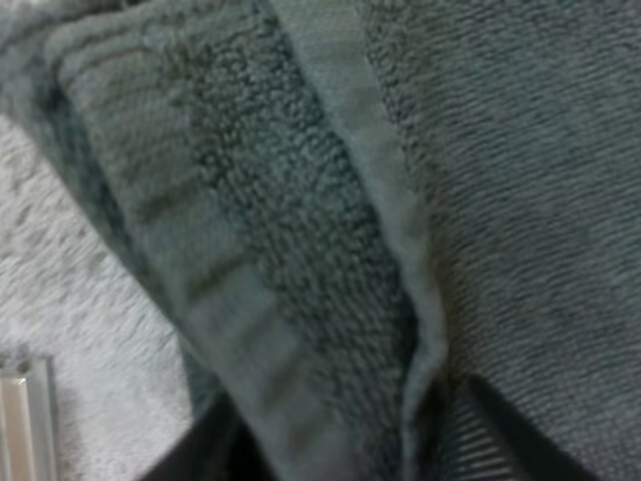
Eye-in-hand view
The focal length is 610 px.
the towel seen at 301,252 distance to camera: 100 mm
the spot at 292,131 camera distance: 104 mm
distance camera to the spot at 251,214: 100 mm
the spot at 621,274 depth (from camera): 117 mm
